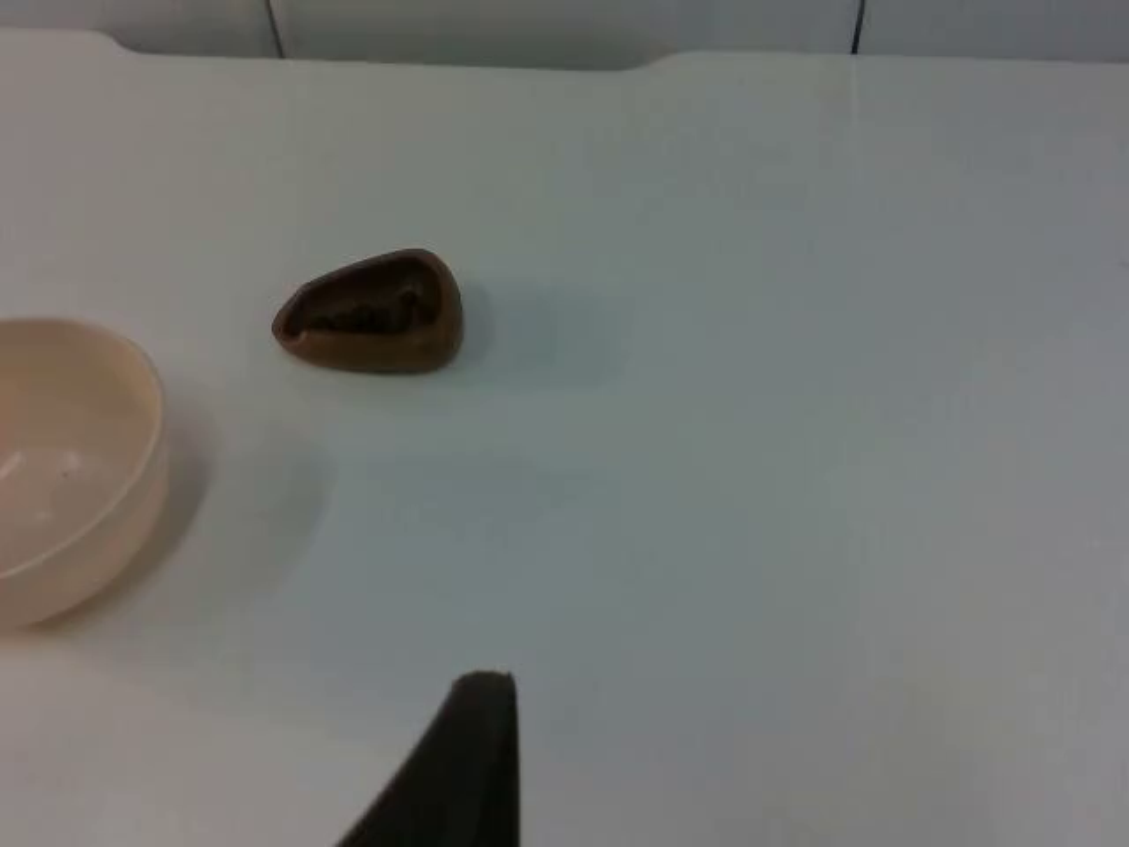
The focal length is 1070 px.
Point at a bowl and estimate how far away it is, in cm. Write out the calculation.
Location: (62, 457)
Opposite edges: (85, 323), (85, 600)
Apparent size = 600 - 323 = 277 px
Physical size: about 12.3 cm
Depth = focal length * physical size / apparent size = 1070 * 12.3 / 277 = 47.5 cm
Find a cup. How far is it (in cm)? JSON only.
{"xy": [371, 316], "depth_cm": 54.3}
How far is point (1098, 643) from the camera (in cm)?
42.7
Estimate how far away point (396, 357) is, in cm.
53.0
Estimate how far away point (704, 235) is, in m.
0.602
